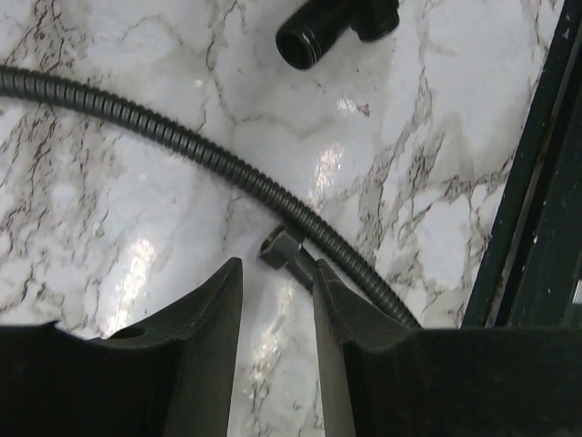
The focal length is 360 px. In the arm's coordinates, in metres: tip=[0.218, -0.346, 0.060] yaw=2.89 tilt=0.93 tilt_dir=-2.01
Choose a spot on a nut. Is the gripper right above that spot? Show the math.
Nut: pixel (282, 246)
Going straight down, the gripper lands at: (267, 262)
Gap right in the picture ~ 0.006 m
Gap up in the picture ~ 0.008 m
Picture right, in the arm's axes = (cos(yaw), sin(yaw)) = (cos(2.89), sin(2.89)) = (-0.969, 0.249)
Picture up, in the arm's axes = (-sin(yaw), cos(yaw)) = (-0.249, -0.969)
Move = gap right * picture right + gap up * picture up = 0.006 * (-0.969, 0.249) + 0.008 * (-0.249, -0.969) = (-0.008, -0.006) m
Target = tip + move = (0.218, -0.346) + (-0.008, -0.006) = (0.210, -0.352) m
Distance to move = sqrt((-0.008)**2 + (-0.006)**2) = 0.010 m
Lined up (within 0.02 m)? 0.010 < 0.02, so yes
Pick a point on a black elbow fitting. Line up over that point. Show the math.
Black elbow fitting: pixel (306, 36)
Going straight down, the gripper lands at: (267, 262)
Gap right in the picture ~ 0.009 m
Gap up in the picture ~ 0.091 m
Picture right, in the arm's axes = (cos(yaw), sin(yaw)) = (cos(2.89), sin(2.89)) = (-0.969, 0.249)
Picture up, in the arm's axes = (-sin(yaw), cos(yaw)) = (-0.249, -0.969)
Move = gap right * picture right + gap up * picture up = 0.009 * (-0.969, 0.249) + 0.091 * (-0.249, -0.969) = (-0.031, -0.086) m
Target = tip + move = (0.218, -0.346) + (-0.031, -0.086) = (0.187, -0.432) m
Distance to move = sqrt((-0.031)**2 + (-0.086)**2) = 0.091 m
Lined up already (within 0.02 m)? 0.091 >= 0.02, so no
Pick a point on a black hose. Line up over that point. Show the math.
Black hose: pixel (19, 82)
Going straight down, the gripper lands at: (267, 262)
Gap right in the picture ~ -0.110 m
Gap up in the picture ~ 0.081 m
Picture right, in the arm's axes = (cos(yaw), sin(yaw)) = (cos(2.89), sin(2.89)) = (-0.969, 0.249)
Picture up, in the arm's axes = (-sin(yaw), cos(yaw)) = (-0.249, -0.969)
Move = gap right * picture right + gap up * picture up = -0.110 * (-0.969, 0.249) + 0.081 * (-0.249, -0.969) = (0.086, -0.106) m
Target = tip + move = (0.218, -0.346) + (0.086, -0.106) = (0.304, -0.452) m
Distance to move = sqrt(0.086**2 + (-0.106)**2) = 0.136 m
Lined up already (within 0.02 m)? 0.136 >= 0.02, so no
